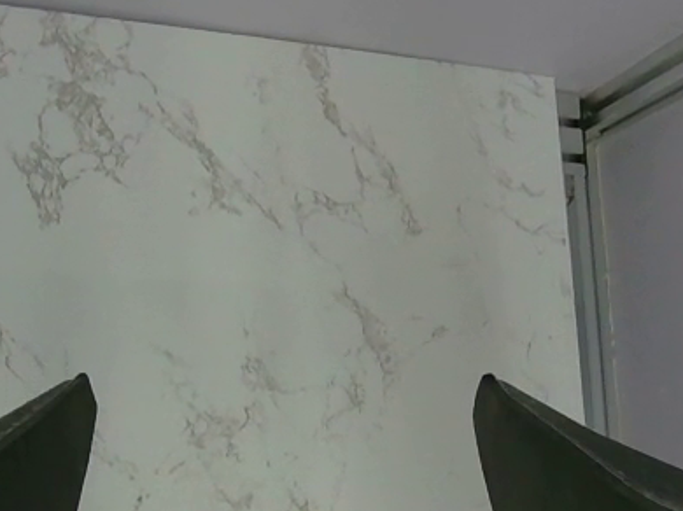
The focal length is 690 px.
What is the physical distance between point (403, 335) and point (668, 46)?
281mm

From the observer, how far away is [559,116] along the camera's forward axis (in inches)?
22.47

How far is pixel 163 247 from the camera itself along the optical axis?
41.6 centimetres

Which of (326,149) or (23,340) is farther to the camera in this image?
(326,149)

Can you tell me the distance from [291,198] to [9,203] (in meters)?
0.17

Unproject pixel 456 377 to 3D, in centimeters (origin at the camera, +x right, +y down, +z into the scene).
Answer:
(7.7, 8.3, 46.7)

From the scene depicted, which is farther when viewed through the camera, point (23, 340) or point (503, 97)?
point (503, 97)

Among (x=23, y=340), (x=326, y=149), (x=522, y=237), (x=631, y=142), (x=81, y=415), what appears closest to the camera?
(x=81, y=415)

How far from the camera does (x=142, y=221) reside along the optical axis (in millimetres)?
415

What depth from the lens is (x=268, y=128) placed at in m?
0.46

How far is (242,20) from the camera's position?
17.84 inches

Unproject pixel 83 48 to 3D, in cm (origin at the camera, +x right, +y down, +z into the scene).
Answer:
(-16.2, -13.0, 42.6)

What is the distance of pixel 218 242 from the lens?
0.43 metres

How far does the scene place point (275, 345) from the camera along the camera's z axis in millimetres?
427

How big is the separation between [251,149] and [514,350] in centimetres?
22.9

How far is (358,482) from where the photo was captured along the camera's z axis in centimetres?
42.6

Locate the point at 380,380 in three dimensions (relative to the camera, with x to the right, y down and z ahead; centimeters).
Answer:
(2.5, 8.2, 44.7)

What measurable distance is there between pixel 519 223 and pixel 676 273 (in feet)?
0.39

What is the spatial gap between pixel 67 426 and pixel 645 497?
0.10 meters

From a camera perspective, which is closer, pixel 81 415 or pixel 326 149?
pixel 81 415

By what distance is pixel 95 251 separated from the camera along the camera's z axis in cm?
40.1

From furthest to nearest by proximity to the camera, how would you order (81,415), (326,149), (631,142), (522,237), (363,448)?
1. (631,142)
2. (522,237)
3. (326,149)
4. (363,448)
5. (81,415)

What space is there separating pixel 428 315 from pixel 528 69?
21.1 centimetres
